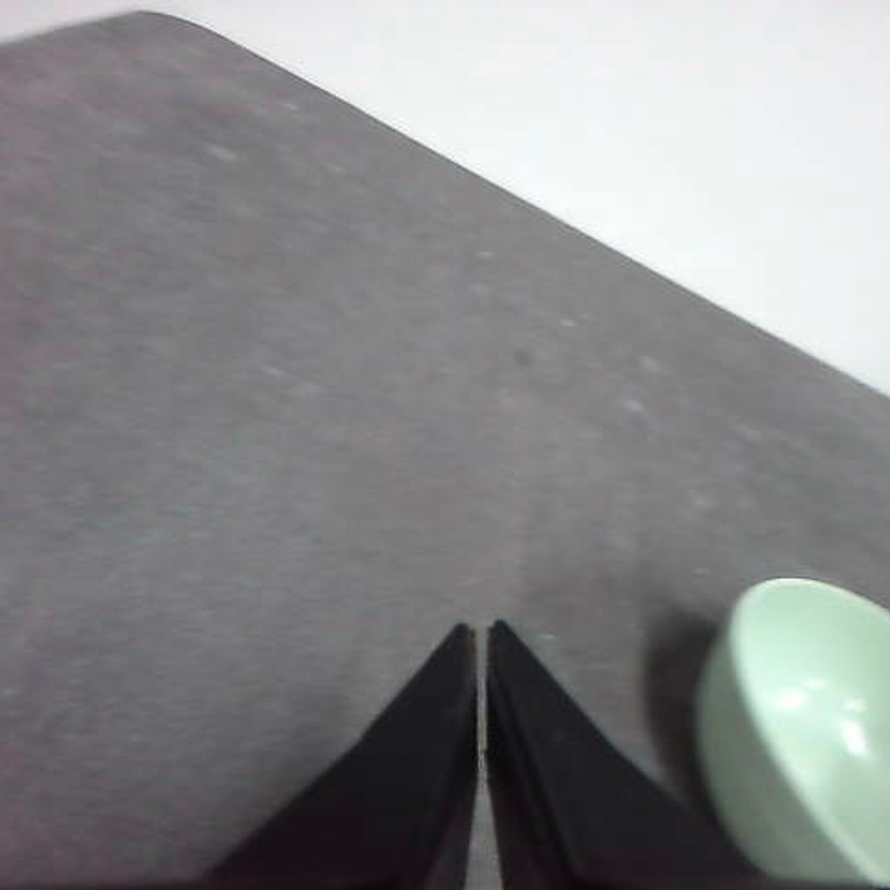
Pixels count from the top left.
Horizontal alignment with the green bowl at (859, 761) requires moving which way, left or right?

That's right.

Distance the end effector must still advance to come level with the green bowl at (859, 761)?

The green bowl at (859, 761): 162 millimetres.

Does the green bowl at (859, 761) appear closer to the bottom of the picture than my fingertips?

Yes.

